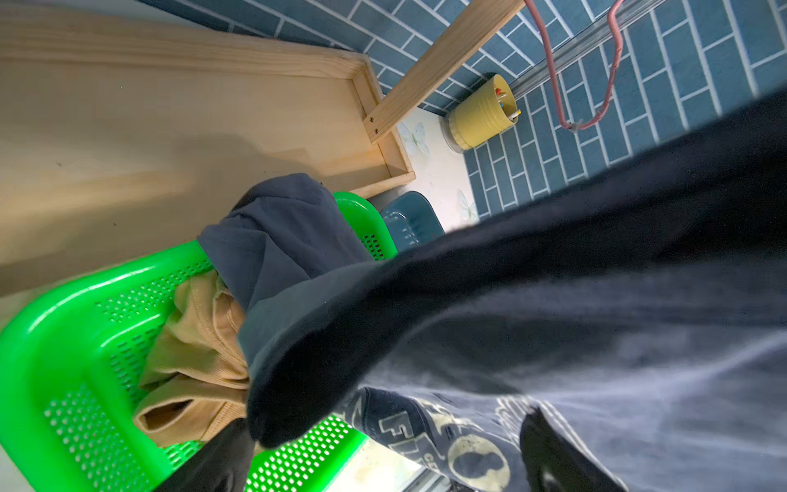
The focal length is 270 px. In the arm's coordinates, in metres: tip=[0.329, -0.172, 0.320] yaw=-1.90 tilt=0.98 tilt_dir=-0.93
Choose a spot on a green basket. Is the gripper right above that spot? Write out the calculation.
Green basket: pixel (75, 344)
Where the gripper would land: (230, 377)
Offset right in the picture ≈ -0.112 m
Offset up in the picture ≈ 0.029 m
Picture right, in the arm's axes = (cos(yaw), sin(yaw)) = (cos(-1.90), sin(-1.90)) = (-0.323, -0.946)
Picture up, in the arm's axes = (-sin(yaw), cos(yaw)) = (0.946, -0.323)
Move = offset right × picture right + offset up × picture up = -0.112 × (-0.323, -0.946) + 0.029 × (0.946, -0.323) = (0.064, 0.097) m
Goal = tip + move = (0.329, -0.172) + (0.064, 0.097) = (0.393, -0.075) m
Length of the move = √(0.064² + 0.097²) = 0.116 m
Lined up (within 0.02 m)? 0.116 ≥ 0.02, so no
